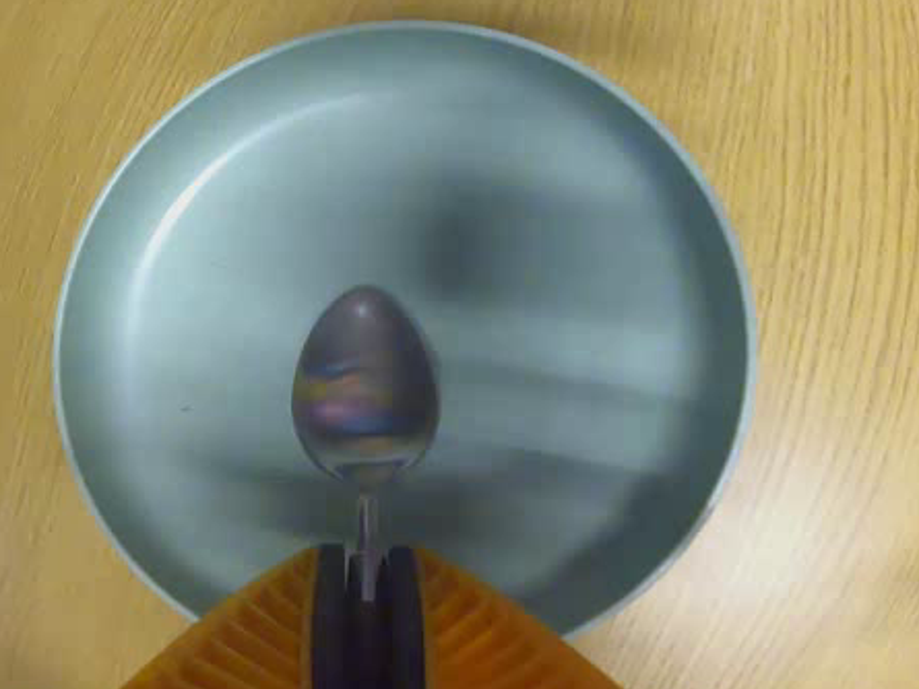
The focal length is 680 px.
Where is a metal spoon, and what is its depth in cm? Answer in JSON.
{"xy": [366, 388], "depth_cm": 14.7}
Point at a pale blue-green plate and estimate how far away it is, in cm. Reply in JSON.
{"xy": [195, 207], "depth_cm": 21.5}
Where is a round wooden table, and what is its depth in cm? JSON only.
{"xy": [895, 186], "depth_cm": 16.8}
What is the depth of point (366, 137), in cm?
20.8
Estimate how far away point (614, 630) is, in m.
0.165
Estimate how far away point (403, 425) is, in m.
0.147
